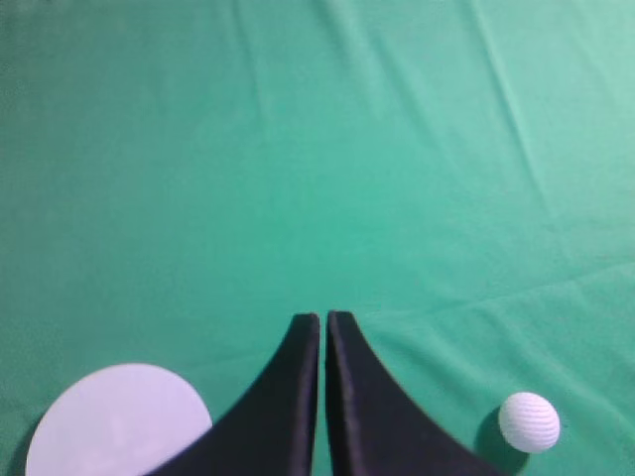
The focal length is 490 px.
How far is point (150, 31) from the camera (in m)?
0.43
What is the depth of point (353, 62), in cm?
44.5
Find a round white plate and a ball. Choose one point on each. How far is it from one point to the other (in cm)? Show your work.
Round white plate: pixel (129, 416), depth ~ 33.6 cm
Ball: pixel (528, 418), depth ~ 34.1 cm
Difference in the image plane ~ 27.4 cm
Depth difference = 34.1 - 33.6 = 0.5 cm
Total distance = sqrt(difference in the image plane**2 + depth difference**2) = sqrt(27.4**2 + 0.5**2) = 27.4 cm
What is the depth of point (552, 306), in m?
0.40
